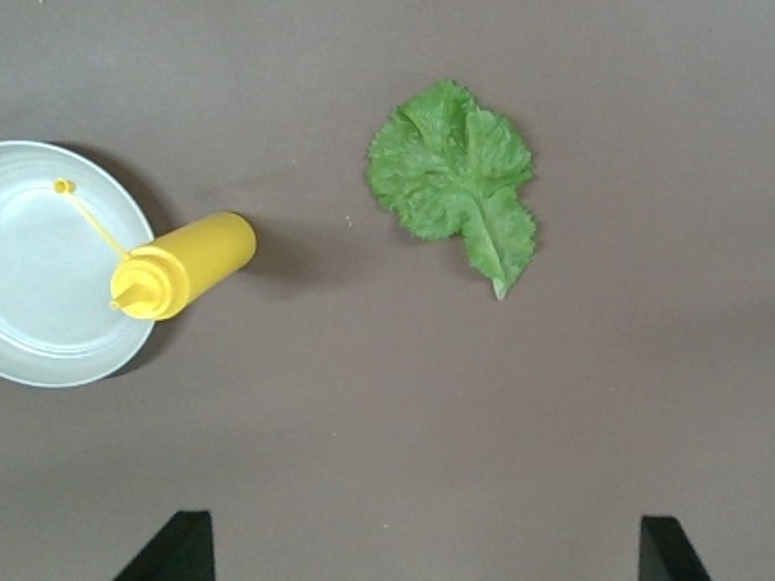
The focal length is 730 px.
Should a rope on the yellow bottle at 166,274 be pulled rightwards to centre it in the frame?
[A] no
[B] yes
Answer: [B] yes
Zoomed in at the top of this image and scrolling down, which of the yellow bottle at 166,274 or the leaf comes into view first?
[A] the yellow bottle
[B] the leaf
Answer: [B] the leaf
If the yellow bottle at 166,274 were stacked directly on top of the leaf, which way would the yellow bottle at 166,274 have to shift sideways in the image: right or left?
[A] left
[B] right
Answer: [B] right
